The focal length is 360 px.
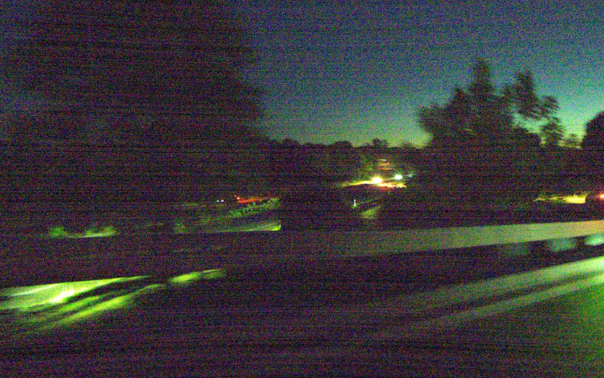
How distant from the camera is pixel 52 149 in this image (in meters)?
11.2

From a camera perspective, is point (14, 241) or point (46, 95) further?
point (46, 95)

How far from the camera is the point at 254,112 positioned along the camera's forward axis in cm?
1193

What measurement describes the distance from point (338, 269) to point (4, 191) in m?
11.7

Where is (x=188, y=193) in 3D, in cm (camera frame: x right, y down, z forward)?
(-634, 27, 2019)

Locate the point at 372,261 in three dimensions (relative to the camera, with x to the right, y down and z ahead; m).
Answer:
(0.54, 0.53, 2.76)

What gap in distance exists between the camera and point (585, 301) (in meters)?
3.91

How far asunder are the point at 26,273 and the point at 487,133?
12505 mm

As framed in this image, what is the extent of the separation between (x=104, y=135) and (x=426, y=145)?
11.3 meters

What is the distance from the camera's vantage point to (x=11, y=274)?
27.1 ft

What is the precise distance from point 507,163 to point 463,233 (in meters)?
2.77

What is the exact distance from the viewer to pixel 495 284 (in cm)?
451

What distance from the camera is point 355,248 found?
54.2 ft

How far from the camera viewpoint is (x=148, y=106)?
9986 millimetres

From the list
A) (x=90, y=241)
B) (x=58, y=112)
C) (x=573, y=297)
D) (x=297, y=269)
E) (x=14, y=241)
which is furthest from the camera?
(x=90, y=241)

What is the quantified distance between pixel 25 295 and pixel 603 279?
6.02 m

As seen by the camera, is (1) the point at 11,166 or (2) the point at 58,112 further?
(2) the point at 58,112

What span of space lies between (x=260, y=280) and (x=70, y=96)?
11096 mm

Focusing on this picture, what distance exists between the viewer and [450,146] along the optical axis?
469 inches

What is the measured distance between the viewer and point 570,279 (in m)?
4.04

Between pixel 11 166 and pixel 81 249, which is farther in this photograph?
pixel 81 249

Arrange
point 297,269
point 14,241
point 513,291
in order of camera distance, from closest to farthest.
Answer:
1. point 297,269
2. point 513,291
3. point 14,241

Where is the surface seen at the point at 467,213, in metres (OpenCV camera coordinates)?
(5.20, 0.74, 11.44)
